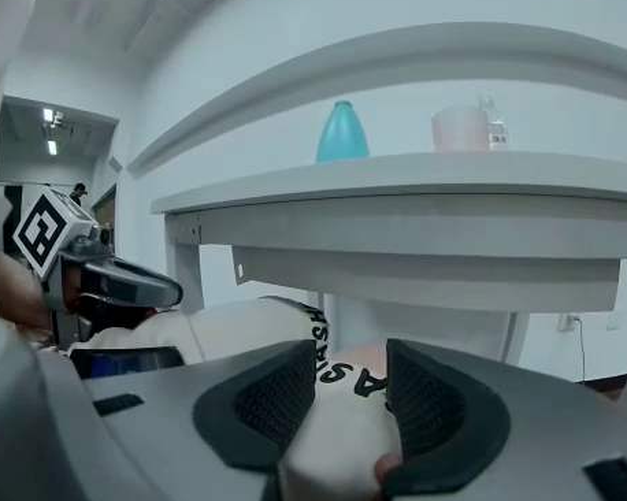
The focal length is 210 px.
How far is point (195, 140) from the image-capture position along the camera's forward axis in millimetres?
1471

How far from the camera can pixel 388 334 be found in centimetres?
78.0

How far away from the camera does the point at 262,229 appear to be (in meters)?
0.231

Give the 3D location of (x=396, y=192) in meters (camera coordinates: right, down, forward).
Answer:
(0.062, -0.045, 0.146)

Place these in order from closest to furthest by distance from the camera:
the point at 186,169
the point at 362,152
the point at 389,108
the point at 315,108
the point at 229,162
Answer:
1. the point at 362,152
2. the point at 389,108
3. the point at 315,108
4. the point at 229,162
5. the point at 186,169

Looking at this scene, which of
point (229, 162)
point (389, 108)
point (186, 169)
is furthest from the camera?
point (186, 169)

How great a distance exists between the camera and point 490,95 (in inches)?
18.92

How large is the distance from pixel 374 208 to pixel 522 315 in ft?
2.217

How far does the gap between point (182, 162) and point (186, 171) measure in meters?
0.140

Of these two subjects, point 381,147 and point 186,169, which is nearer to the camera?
point 381,147

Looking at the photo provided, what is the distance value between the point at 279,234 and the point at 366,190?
105 mm

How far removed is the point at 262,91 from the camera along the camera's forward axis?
1.011 metres

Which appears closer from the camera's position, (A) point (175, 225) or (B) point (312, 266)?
(B) point (312, 266)

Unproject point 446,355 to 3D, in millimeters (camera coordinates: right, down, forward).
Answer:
(53, 45, 70)

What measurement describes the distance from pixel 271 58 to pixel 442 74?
816mm

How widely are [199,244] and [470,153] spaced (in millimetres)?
349

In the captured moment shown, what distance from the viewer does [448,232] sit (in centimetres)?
13.8

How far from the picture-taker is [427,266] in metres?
0.189

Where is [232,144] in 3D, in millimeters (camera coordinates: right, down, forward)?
(-532, -656, 1212)

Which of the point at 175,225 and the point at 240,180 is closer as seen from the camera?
the point at 240,180

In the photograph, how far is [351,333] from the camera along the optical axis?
0.868 m

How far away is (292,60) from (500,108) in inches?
36.20

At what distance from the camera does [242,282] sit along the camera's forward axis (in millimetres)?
332
